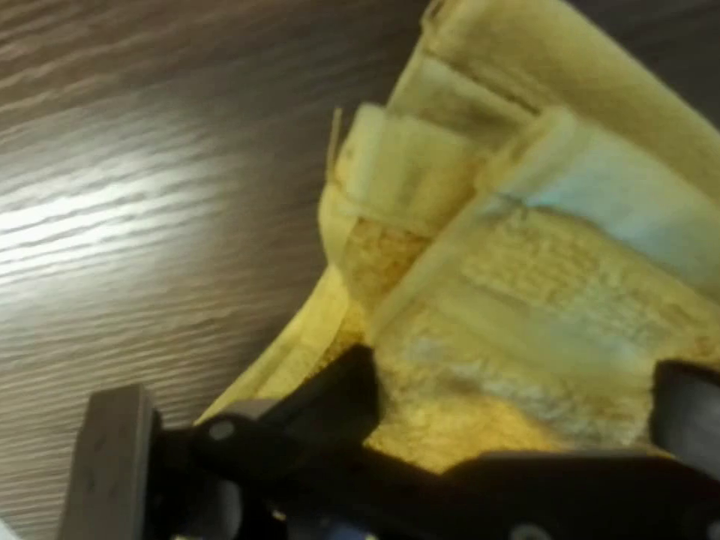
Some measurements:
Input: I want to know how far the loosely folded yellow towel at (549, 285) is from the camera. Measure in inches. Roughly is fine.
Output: 5 inches.
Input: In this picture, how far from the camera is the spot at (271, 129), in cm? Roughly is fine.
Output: 12 centimeters.
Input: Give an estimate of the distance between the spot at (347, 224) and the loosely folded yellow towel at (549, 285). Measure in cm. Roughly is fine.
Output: 5 centimeters.
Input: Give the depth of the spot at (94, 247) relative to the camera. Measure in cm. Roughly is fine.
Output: 15 centimeters.
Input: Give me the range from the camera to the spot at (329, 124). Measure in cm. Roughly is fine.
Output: 11 centimeters.
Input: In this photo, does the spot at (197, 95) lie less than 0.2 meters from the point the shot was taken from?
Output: Yes.
